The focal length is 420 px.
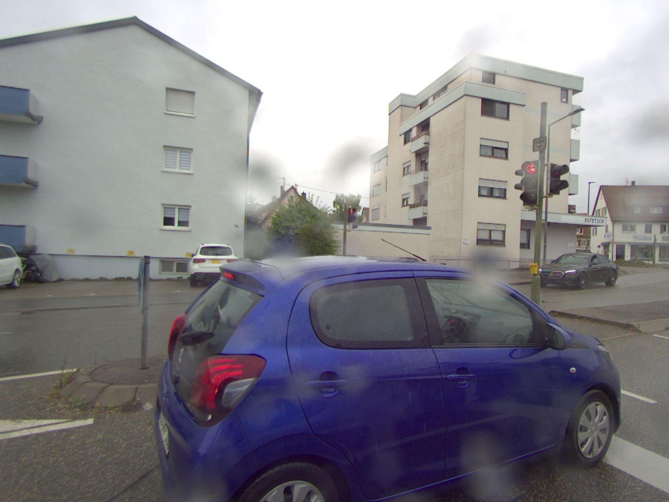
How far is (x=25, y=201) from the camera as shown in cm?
1855

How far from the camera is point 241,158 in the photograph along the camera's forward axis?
69.0 ft

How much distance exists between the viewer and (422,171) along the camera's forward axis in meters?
33.6

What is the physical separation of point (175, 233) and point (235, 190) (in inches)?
135

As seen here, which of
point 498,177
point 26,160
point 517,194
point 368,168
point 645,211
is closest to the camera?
point 517,194

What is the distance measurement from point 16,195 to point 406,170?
2801 cm

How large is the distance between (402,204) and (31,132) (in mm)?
27005

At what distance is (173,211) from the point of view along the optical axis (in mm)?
20317

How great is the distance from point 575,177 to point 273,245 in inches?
1108

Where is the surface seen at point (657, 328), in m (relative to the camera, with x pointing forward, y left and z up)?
(7.90, -6.40, -1.46)

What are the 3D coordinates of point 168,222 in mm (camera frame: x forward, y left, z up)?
(23057, 8892, 1497)

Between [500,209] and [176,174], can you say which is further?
[500,209]

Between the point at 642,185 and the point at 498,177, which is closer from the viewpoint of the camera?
the point at 498,177

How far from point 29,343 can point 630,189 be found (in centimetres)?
8141

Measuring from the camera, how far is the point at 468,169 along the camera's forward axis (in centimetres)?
2900

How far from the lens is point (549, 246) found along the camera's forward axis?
33141 millimetres

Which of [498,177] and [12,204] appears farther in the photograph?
[498,177]

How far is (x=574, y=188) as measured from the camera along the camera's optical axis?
33.9 m

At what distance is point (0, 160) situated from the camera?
57.0 ft

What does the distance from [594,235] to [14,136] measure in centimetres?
7993

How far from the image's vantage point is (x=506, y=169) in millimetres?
30020

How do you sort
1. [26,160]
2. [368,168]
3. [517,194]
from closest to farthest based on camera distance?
[517,194] < [26,160] < [368,168]

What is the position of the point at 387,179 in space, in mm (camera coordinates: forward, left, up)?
(41387, -5281, 6831)
